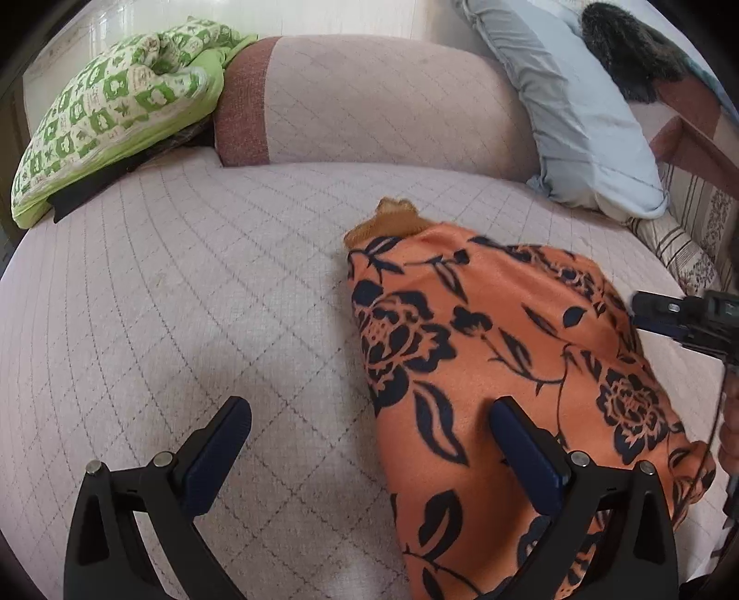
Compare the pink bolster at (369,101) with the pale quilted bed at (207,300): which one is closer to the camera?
The pale quilted bed.
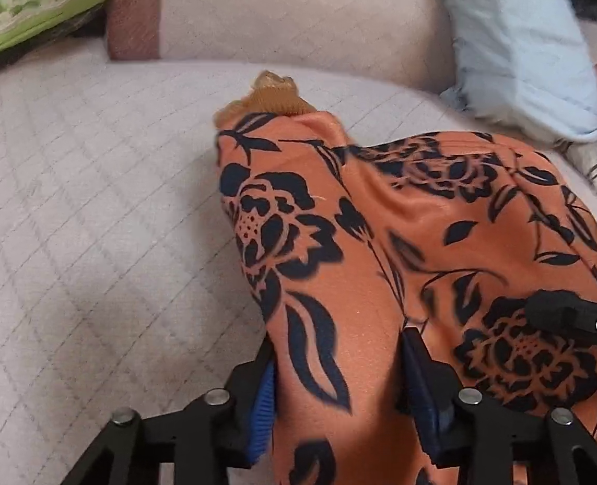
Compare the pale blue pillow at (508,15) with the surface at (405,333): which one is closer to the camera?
The surface at (405,333).
